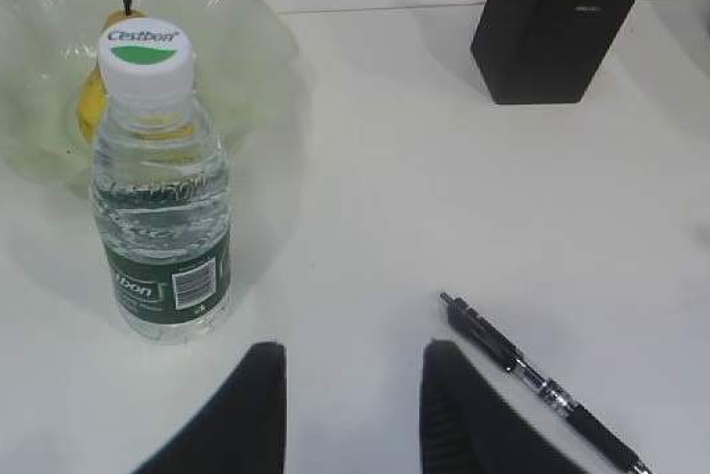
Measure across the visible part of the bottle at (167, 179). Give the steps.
Physical span ~ 5.4 cm
Opposite edges: (91, 182), (227, 178)
Apparent span = sqrt((227 - 91)**2 + (182 - 178)**2) = 136 px
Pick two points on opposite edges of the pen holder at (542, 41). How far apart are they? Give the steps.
Physical span ~ 9.6 cm
Opposite edges: (487, 0), (611, 44)
Apparent span = sqrt((611 - 487)**2 + (44 - 0)**2) = 132 px
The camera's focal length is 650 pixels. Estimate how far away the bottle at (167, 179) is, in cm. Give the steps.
Depth = focal length * physical span / apparent span = 650 * 5.4 / 136 = 25.8 cm
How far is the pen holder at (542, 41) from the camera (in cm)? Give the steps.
Depth = focal length * physical span / apparent span = 650 * 9.6 / 132 = 47.3 cm
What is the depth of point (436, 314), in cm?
38.2
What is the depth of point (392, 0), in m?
0.579
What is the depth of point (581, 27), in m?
0.457
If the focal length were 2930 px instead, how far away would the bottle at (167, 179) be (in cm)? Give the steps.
Depth = focal length * physical span / apparent span = 2930 * 5.4 / 136 = 116.3 cm
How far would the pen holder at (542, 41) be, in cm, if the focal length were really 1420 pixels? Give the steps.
Depth = focal length * physical span / apparent span = 1420 * 9.6 / 132 = 103.3 cm
